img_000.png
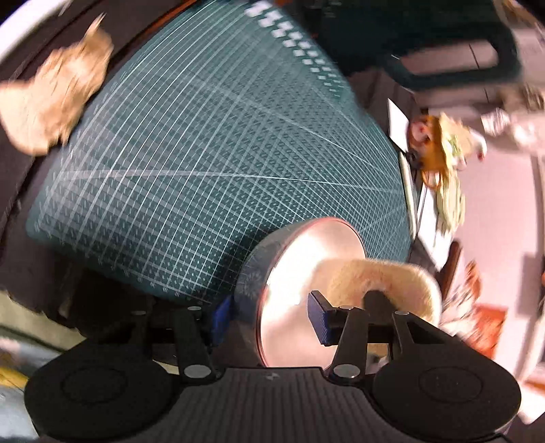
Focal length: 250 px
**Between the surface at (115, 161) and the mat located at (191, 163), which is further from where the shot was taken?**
The mat located at (191, 163).

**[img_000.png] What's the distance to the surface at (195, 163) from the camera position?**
Roughly 7.3 inches.

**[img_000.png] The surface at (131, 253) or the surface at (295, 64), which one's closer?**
The surface at (131, 253).

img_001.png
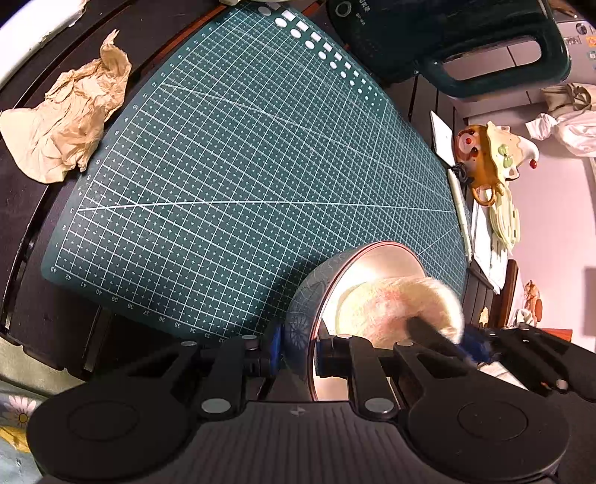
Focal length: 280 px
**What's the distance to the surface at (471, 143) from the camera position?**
Roughly 13.0 inches.

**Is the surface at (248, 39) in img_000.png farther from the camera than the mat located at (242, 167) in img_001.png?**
Yes.

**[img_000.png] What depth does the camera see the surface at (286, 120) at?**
Roughly 9.2 inches.

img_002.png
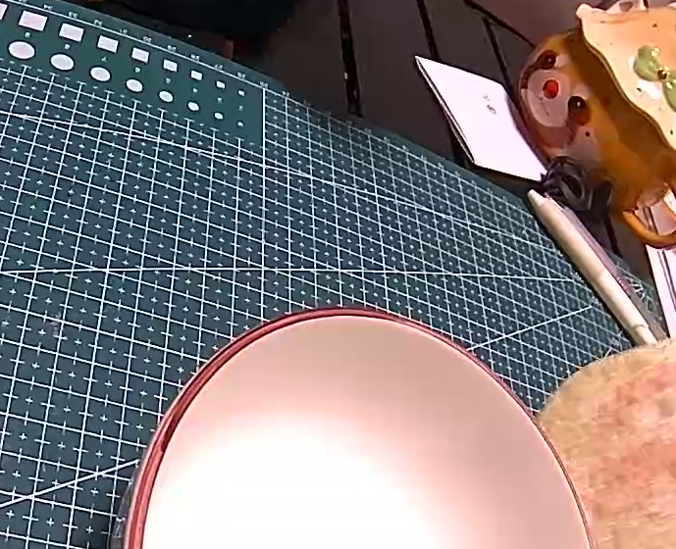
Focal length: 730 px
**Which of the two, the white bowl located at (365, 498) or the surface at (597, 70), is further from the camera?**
The surface at (597, 70).

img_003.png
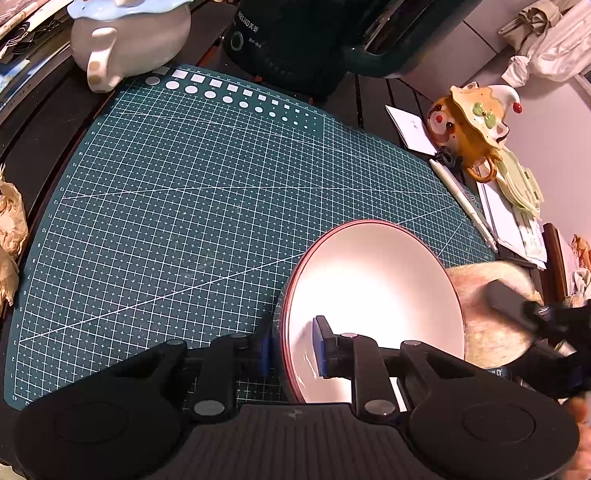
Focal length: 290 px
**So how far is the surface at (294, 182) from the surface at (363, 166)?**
Roughly 3.3 inches.

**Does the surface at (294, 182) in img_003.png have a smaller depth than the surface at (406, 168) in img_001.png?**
Yes.

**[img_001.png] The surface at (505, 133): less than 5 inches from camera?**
No.

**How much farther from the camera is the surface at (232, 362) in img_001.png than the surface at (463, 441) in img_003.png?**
1.5 inches.

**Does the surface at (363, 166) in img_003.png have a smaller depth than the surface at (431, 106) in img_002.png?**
Yes.

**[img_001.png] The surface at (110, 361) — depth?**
Roughly 4.8 inches.

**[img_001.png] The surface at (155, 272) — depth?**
Roughly 5.5 inches.

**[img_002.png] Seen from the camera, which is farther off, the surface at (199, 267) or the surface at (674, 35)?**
The surface at (674, 35).

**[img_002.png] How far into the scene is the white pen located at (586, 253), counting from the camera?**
Roughly 13.9 inches.

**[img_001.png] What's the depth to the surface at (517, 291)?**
Roughly 28.4 inches.

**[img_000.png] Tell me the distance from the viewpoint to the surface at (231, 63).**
Roughly 7.5 inches.

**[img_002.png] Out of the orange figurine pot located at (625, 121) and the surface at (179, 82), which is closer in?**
The surface at (179, 82).

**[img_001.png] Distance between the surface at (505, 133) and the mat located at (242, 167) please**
Roughly 15.9 inches.

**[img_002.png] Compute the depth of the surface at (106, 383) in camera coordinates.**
Roughly 7.2 inches.

